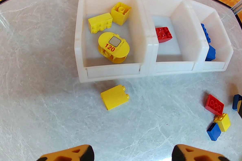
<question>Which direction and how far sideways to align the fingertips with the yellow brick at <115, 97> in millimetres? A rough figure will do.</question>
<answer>left 13 mm</answer>
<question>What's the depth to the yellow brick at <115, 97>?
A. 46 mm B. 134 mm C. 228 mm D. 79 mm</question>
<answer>C.</answer>
